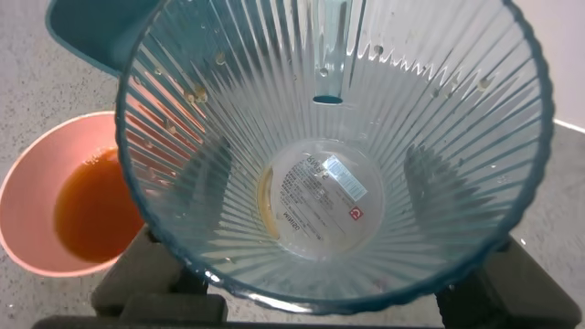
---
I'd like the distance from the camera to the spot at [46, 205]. The distance from the camera to the spot at [46, 205] is 27.6 cm.
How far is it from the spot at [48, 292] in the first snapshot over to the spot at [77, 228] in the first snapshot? Going straight from the spot at [48, 292] in the first snapshot to the spot at [77, 228] in the first snapshot covers 6.5 cm.
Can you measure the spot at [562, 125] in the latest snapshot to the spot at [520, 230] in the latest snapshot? From the spot at [562, 125] in the latest snapshot to the spot at [520, 230] in the latest snapshot it is 16.7 cm.
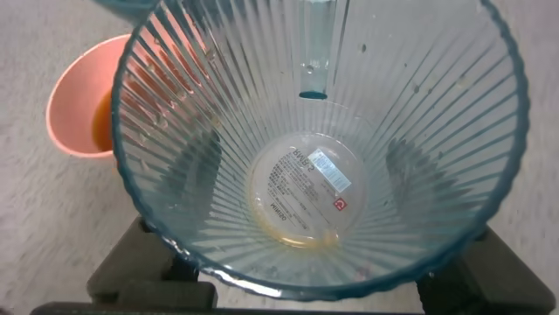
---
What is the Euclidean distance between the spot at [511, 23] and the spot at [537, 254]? The 3D distance between the spot at [511, 23] and the spot at [537, 254] comes to 27.2 cm.
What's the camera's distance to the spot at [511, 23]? The estimated depth of the spot at [511, 23] from the camera is 33.9 cm.
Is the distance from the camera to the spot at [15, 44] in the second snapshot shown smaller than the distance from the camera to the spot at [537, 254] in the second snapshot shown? no
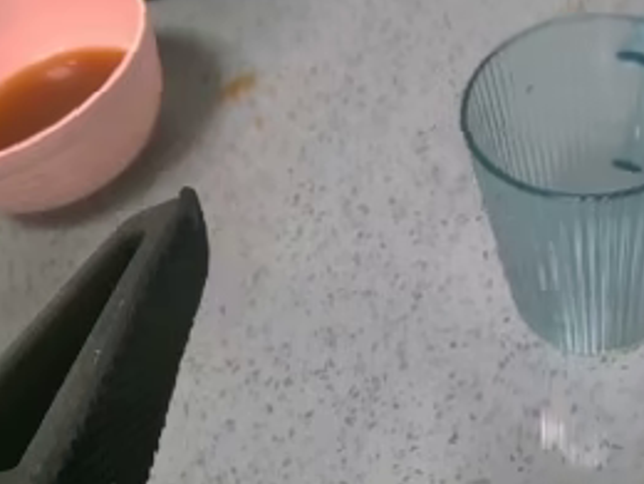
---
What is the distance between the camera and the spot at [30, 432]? The depth of the spot at [30, 432] is 9.0 cm.
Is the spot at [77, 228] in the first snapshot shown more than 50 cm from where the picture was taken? no
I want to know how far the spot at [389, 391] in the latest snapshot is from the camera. Measured from the camera, the spot at [389, 391] in the latest snapshot is 33.0 cm away.
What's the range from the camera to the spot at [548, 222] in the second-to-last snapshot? The spot at [548, 222] in the second-to-last snapshot appears at a camera distance of 24.8 cm.
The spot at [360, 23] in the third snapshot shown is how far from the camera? The spot at [360, 23] in the third snapshot shown is at a depth of 48.6 cm.
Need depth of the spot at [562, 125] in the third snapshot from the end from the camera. The z-distance from the camera to the spot at [562, 125] in the third snapshot from the end is 37.1 cm.
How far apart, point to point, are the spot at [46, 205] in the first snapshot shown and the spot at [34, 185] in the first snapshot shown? The actual distance between the spot at [46, 205] in the first snapshot shown and the spot at [34, 185] in the first snapshot shown is close to 2.2 cm.
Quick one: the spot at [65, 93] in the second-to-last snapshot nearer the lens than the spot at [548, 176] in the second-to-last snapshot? no
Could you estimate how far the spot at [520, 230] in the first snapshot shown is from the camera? From the lens, the spot at [520, 230] in the first snapshot shown is about 31.2 cm away.
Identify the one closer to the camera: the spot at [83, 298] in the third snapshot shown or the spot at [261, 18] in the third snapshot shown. Between the spot at [83, 298] in the third snapshot shown and the spot at [261, 18] in the third snapshot shown, the one that comes first in depth is the spot at [83, 298] in the third snapshot shown.
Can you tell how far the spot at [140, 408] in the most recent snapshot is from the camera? The distance between the lens and the spot at [140, 408] in the most recent snapshot is 10.0 cm.
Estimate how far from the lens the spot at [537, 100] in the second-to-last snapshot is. The spot at [537, 100] in the second-to-last snapshot sits 29.5 cm from the camera.
